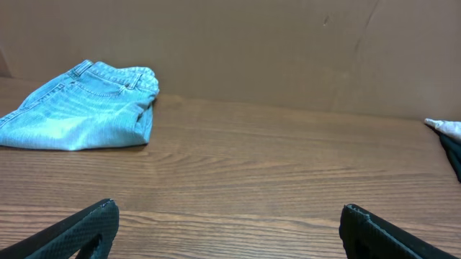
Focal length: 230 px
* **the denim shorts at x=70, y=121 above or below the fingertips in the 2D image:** Above
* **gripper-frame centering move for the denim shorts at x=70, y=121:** Left by 25.5 cm / down by 7.8 cm
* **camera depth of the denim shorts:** 36.9 cm
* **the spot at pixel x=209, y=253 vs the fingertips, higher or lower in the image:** Lower
